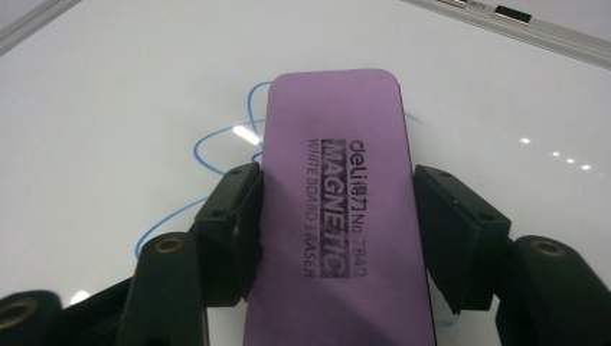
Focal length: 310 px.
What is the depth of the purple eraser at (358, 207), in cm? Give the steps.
True size ~ 4.1 cm
Opposite edges: (262, 207), (414, 207)
Size in pixels = 414 - 262 = 152 px
Distance = focal length * true size / size in pixels = 310 * 4.1 / 152 = 8.4 cm
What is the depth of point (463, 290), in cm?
6.9
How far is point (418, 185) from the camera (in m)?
0.085
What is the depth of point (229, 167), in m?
0.139
